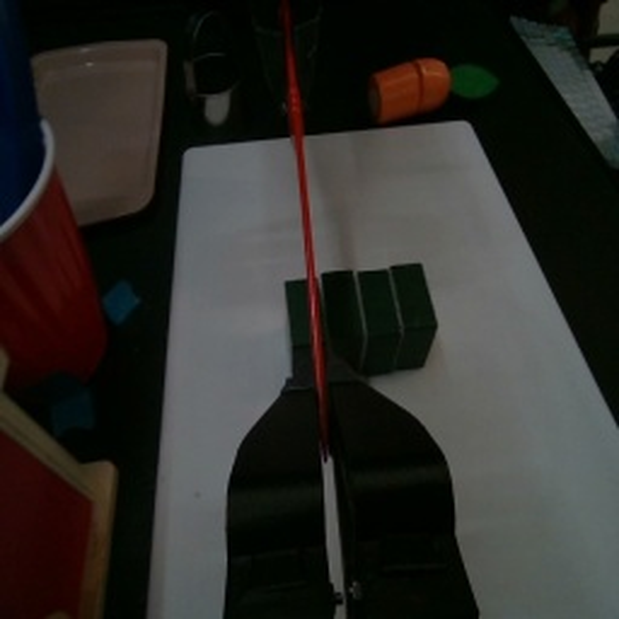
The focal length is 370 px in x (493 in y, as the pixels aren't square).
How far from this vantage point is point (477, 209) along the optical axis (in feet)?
0.985

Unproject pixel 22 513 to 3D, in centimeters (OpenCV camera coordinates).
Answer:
(-12.2, 6.4, 15.6)

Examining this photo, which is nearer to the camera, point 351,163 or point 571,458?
point 571,458

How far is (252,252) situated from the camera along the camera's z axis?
0.282m

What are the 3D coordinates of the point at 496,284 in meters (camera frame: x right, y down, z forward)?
(0.132, -0.014, 0.264)

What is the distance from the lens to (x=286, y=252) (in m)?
0.281

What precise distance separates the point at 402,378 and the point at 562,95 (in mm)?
322

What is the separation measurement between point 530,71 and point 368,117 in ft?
0.658

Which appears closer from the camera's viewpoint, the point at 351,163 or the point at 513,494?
the point at 513,494

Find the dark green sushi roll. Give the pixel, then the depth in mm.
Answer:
[363,317], 213 mm

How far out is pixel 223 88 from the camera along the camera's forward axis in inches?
13.94

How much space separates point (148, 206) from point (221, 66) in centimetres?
13.6

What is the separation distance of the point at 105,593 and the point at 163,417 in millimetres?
72

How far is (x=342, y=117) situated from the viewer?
37.2 cm

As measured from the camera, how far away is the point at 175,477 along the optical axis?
20.7 cm

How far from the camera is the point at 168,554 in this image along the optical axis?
188 millimetres

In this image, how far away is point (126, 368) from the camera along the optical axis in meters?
0.242
